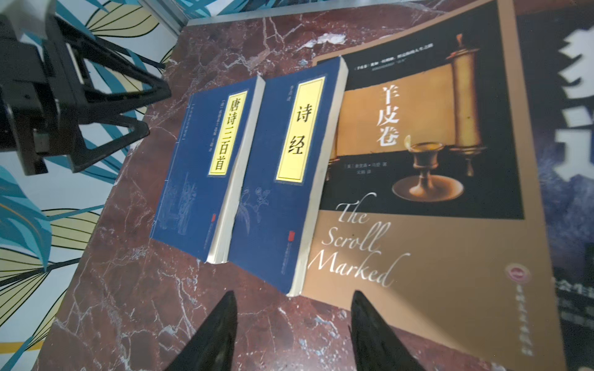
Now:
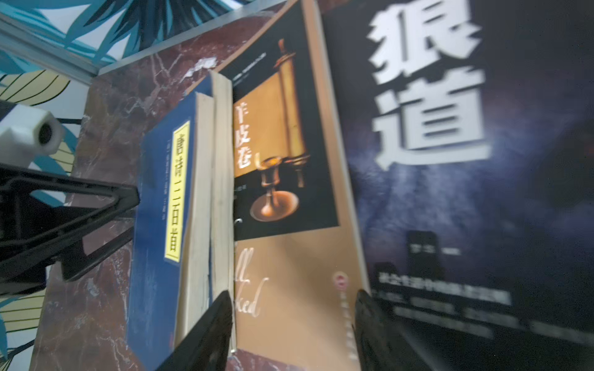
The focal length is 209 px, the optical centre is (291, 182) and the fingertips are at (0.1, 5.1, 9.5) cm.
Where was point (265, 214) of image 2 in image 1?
[414, 194]
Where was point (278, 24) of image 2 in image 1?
[457, 19]
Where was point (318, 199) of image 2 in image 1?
[492, 191]
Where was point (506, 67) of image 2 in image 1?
out of view
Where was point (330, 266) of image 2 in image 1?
[504, 256]
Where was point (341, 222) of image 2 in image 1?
[526, 216]
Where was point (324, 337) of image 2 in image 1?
[489, 325]
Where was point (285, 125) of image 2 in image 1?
[454, 115]
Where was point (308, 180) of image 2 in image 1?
[481, 171]
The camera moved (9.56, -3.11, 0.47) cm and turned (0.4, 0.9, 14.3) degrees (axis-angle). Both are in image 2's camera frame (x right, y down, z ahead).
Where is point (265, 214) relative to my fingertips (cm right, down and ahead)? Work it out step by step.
In image 1: (414, 194)
Lens distortion: small
Corrected for the turn = (414, 194) rotated by (-0.4, -0.9, -14.3) degrees = (409, 165)
Parallax in x = 409 - 265 = 144 px
Pixels from centre = 409 - 291 = 118 px
Depth = (focal length * move right - pixels from centre * move ahead) / parallax = (209 * 9.56 - 118 * 0.47) / 144 = (1998.04 - 55.46) / 144 = 1942.58 / 144 = 13.5 cm
Right of the camera ≈ -1.7 cm
Down from the camera ≈ 1.9 cm
Offset = (right, down, depth) - fingertips = (-1.7, 1.9, 13.5) - (0.1, 5.1, 9.5) = (-1.8, -3.2, 4.0) cm
Is that point where the fingertips would close? no
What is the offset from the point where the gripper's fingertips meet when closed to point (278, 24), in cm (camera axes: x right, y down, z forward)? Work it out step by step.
In image 1: (457, 19)
Lens distortion: small
Corrected for the turn = (457, 19) rotated by (-0.4, -0.9, -14.3) degrees = (407, -12)
Parallax in x = 407 - 278 = 129 px
Pixels from centre = 407 - 291 = 116 px
Depth = (focal length * move right - pixels from centre * move ahead) / parallax = (209 * 9.56 - 116 * 0.47) / 129 = (1998.04 - 54.52) / 129 = 1943.52 / 129 = 15.1 cm
Right of the camera ≈ -0.9 cm
Down from the camera ≈ -10.7 cm
Offset = (right, down, depth) - fingertips = (-0.9, -10.7, 15.1) - (0.1, 5.1, 9.5) = (-1.0, -15.8, 5.6) cm
Is that point where the fingertips would close? no
